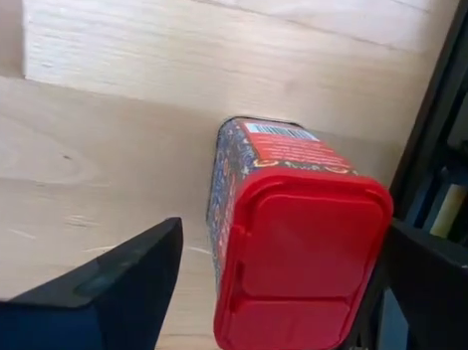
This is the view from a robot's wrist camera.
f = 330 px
Q: If this scene were split into depth-ordered layers for compositing, would the layer for the red packet located at (292, 245) sit below the layer for the black frame rail located at (445, 115)?
A: No.
Q: If I draw an arrow from the gripper to the black frame rail located at (445, 115), does it point right or left?
A: Right.
Q: Which side of the frame, left or right, would you cut away to lose the black frame rail located at (445, 115) while keeping the red packet located at (292, 245)?
A: Right.
